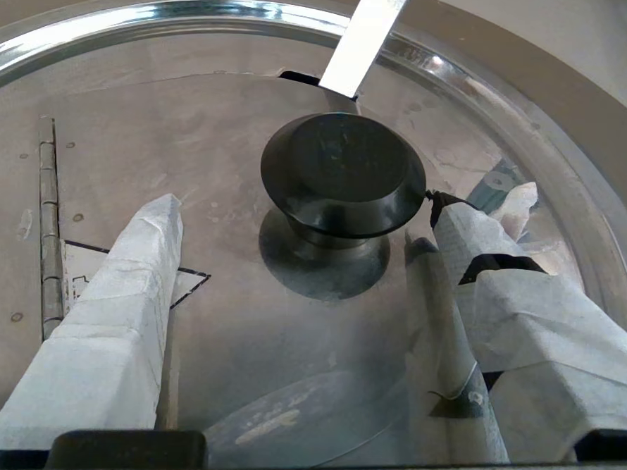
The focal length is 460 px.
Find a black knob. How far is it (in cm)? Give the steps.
Pixel: (342, 172)
Edge pixels: (261, 175), (424, 175)
Size in pixels = 424 - 261 = 163 px
Physical size: about 4.1 cm
Distance from the camera = focal length * physical size / size in pixels = 460 * 4.1 / 163 = 11.6 cm
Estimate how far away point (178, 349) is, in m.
0.11
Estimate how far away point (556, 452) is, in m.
0.07
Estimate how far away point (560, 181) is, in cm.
14.2
